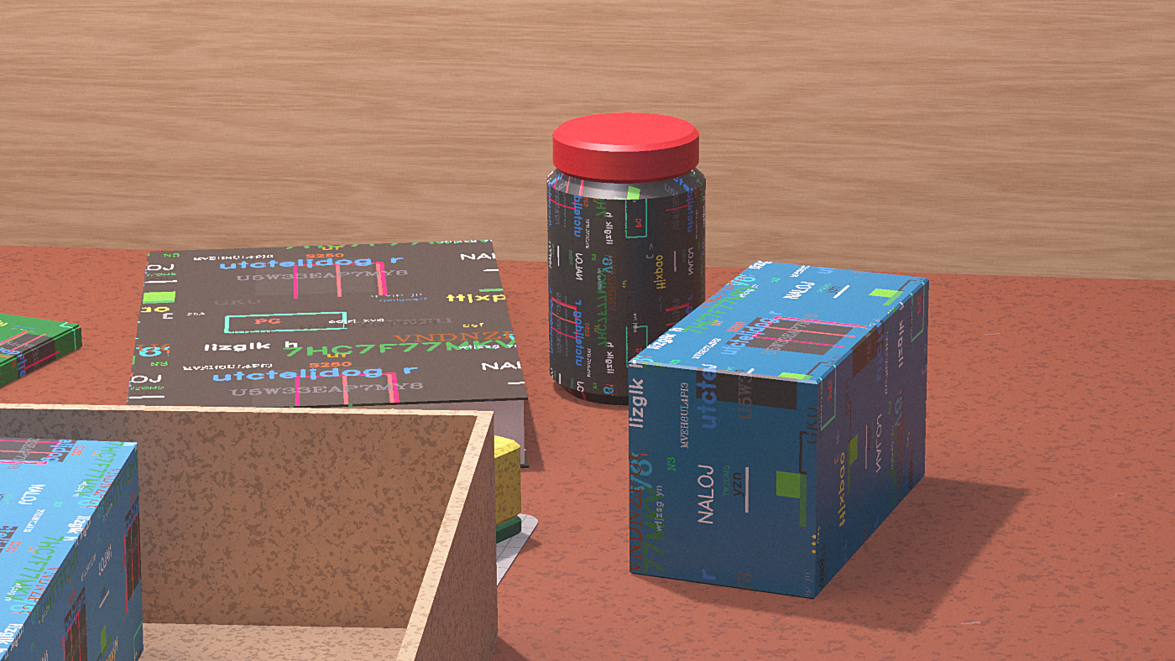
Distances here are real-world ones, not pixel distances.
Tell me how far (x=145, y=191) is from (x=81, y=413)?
1.925 feet

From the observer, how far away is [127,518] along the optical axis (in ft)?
3.22

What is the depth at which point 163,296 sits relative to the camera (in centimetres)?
129.8

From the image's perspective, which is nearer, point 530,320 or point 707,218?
point 530,320

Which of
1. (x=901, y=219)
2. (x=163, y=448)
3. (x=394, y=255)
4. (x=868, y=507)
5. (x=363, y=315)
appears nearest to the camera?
(x=163, y=448)

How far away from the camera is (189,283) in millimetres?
1315

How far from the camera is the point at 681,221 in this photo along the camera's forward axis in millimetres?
1226

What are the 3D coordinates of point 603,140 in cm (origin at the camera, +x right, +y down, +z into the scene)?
(0.6, -7.2, 122.1)

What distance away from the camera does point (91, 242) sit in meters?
1.60

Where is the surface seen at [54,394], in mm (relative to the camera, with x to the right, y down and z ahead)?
(-209, 25, 1266)

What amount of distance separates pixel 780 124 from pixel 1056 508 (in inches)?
17.19

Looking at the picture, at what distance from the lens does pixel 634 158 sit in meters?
1.21

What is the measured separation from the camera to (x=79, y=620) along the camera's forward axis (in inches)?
36.18

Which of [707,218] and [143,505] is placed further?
[707,218]

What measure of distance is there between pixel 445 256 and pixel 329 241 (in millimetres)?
243

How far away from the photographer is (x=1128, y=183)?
1.52 metres

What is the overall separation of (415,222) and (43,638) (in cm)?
71.4

